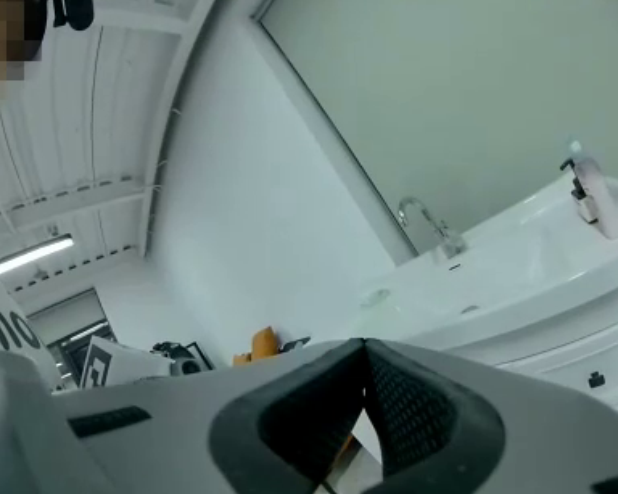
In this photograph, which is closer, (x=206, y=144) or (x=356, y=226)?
(x=356, y=226)

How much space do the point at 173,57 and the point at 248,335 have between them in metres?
2.303

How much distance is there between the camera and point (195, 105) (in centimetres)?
167.4

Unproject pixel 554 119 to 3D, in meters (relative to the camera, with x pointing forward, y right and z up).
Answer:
(0.501, 0.834, 0.440)

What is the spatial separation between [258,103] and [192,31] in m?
0.806

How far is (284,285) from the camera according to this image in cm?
156.1

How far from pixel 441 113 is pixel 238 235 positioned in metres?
1.454

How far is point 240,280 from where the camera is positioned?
195.2 centimetres

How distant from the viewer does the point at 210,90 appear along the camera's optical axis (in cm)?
149.6

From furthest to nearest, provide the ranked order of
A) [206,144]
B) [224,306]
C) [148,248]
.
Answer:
1. [148,248]
2. [224,306]
3. [206,144]

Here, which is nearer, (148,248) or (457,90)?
(457,90)

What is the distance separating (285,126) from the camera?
3.669 feet

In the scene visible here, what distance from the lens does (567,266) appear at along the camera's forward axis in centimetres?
26.9

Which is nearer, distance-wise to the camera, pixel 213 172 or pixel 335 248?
pixel 335 248

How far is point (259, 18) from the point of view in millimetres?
1201

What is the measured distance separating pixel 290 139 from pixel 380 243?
0.657 meters

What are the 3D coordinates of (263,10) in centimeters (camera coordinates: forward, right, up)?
(115.6, -38.1, 144.2)

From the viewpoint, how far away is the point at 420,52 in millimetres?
728

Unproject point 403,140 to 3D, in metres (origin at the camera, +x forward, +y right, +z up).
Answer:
(0.925, 0.390, 0.458)

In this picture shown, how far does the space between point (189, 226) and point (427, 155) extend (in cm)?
222.3

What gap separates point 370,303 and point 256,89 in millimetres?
1217

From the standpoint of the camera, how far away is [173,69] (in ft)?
4.771

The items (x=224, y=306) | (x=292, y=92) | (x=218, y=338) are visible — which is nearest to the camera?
(x=292, y=92)
